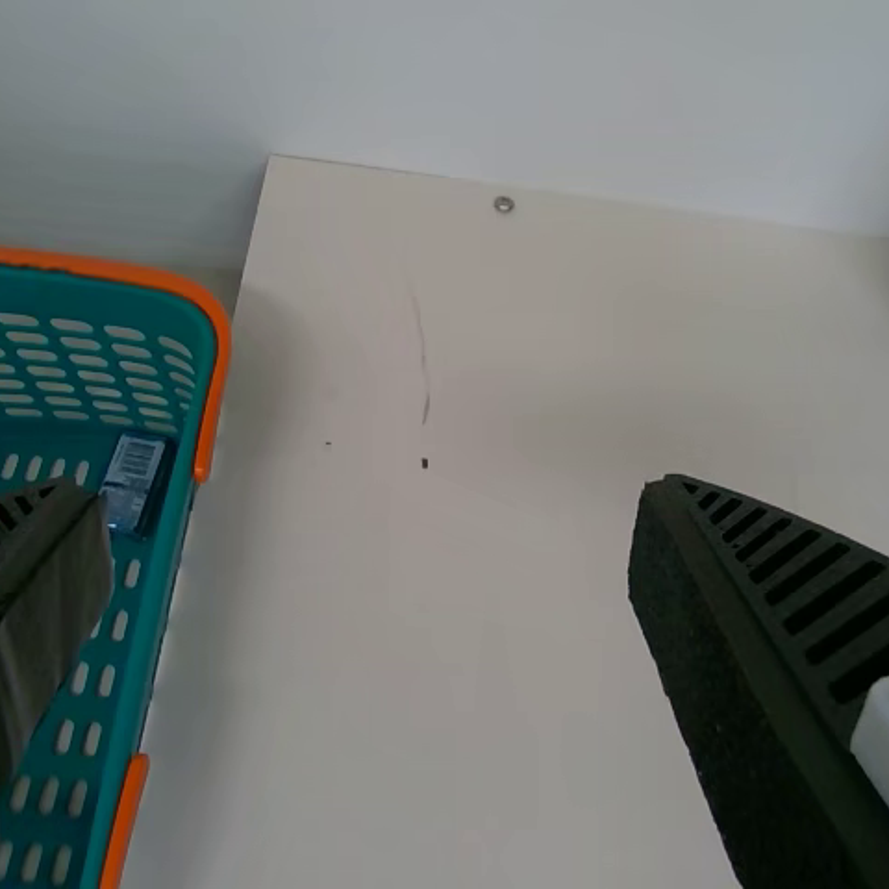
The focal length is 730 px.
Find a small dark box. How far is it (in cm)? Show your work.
Position in the image: (136, 486)
Opposite edges: (120, 531), (149, 434)
Span in the image = √((149 - 120)² + (531 - 434)²) = 101 px
Real span ≈ 7.6 cm
Distance = focal length × real span / span in the image = 730 × 7.6 / 101 = 54.9 cm
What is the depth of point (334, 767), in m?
0.353
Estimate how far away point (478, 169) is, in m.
0.517
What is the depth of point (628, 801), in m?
0.359
